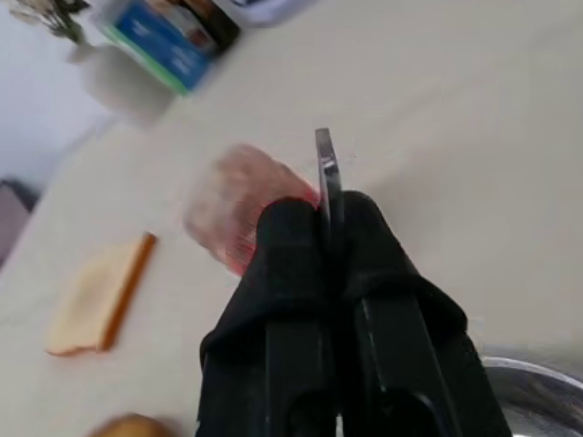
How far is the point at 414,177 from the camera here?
0.950 feet

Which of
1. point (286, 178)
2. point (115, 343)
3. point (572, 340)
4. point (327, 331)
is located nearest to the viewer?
point (327, 331)

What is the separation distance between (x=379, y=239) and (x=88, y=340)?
412mm

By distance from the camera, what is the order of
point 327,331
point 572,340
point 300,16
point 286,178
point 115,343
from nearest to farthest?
point 327,331 < point 572,340 < point 286,178 < point 115,343 < point 300,16

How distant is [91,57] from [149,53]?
0.118 meters

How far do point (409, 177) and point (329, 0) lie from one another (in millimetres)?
293

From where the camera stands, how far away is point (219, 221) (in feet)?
0.834

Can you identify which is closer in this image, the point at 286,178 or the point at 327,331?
the point at 327,331

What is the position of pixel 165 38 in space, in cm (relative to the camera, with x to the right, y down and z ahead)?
(-14.4, -20.6, 58.9)

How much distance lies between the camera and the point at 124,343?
1.357 ft

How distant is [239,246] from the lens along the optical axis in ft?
0.840

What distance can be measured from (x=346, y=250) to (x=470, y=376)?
0.077ft

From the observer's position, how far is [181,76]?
610 millimetres

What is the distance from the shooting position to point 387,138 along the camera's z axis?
32.5 cm

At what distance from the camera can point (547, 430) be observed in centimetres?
16.9

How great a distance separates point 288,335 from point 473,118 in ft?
0.817

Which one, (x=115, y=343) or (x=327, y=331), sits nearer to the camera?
(x=327, y=331)

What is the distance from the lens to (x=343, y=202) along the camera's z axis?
0.087 m

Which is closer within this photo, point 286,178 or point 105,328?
point 286,178

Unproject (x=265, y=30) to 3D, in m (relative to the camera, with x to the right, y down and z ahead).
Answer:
(-0.030, -0.217, 0.601)

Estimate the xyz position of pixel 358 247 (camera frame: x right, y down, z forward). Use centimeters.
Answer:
(0.9, 0.4, 7.7)

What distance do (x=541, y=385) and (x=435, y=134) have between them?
16.2 centimetres

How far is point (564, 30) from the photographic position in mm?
272
